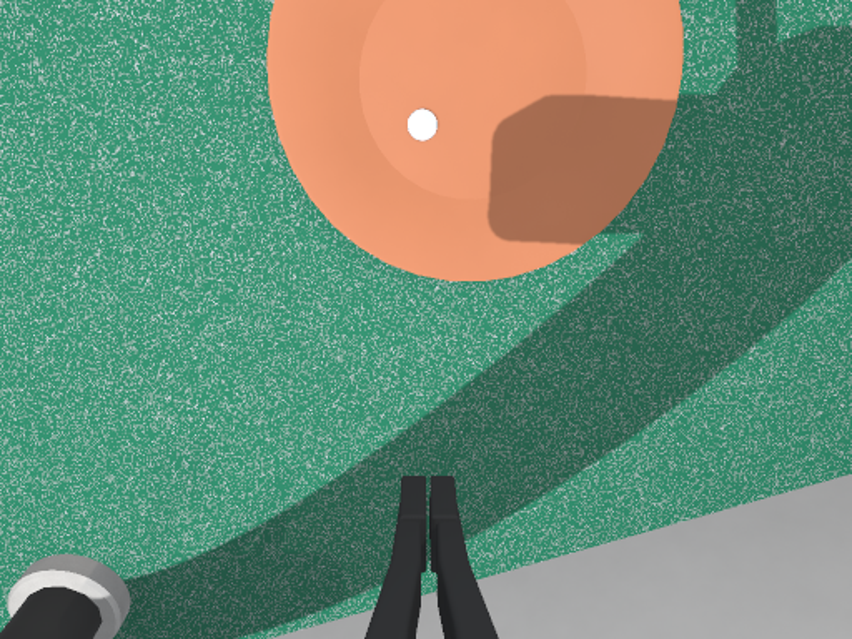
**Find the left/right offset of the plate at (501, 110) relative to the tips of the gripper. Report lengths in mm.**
Right 48 millimeters.

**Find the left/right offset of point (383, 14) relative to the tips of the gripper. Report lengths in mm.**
Left 22 millimeters.

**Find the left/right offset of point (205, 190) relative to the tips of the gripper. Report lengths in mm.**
Left 139 millimeters.

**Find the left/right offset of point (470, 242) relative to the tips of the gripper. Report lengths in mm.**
Right 31 millimeters.

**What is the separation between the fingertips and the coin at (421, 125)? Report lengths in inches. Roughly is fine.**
Around 10 inches.

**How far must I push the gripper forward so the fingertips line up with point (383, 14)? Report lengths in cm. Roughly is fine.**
Around 24 centimeters.

